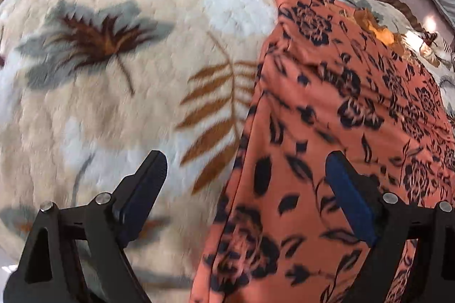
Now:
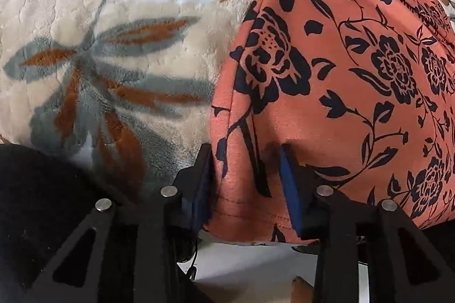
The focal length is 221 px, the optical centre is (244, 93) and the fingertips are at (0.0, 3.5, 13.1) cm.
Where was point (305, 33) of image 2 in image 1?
[278, 215]
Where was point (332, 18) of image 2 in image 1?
[310, 181]
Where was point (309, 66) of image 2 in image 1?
[278, 249]
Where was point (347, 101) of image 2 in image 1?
[312, 266]
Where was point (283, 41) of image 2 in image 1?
[254, 237]
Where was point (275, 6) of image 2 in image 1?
[248, 199]
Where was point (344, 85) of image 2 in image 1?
[311, 254]
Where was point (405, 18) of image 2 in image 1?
[393, 139]
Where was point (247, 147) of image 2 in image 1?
out of view
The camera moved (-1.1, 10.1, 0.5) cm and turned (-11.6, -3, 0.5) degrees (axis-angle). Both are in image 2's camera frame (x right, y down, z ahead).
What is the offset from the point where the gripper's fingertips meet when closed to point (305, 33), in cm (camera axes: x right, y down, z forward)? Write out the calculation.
Match in image 1: (278, 215)
Lens distortion: too large to triangulate
Estimated depth ≈ 14.9 cm
Right of the camera ≈ 4.3 cm
Down from the camera ≈ -4.3 cm
Offset = (right, down, depth) − fingertips = (4.3, -4.3, 14.9) − (0.0, 3.5, 13.1) = (4.3, -7.8, 1.8) cm
Would the fingertips close on that exact spot? no
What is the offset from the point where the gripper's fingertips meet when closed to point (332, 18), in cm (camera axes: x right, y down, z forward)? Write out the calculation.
Match in image 1: (310, 181)
Lens distortion: too large to triangulate
Estimated depth ≈ 16.7 cm
Right of the camera ≈ 7.4 cm
Down from the camera ≈ -6.2 cm
Offset = (right, down, depth) − fingertips = (7.4, -6.2, 16.7) − (0.0, 3.5, 13.1) = (7.4, -9.7, 3.6) cm
Would the fingertips close on that exact spot? no
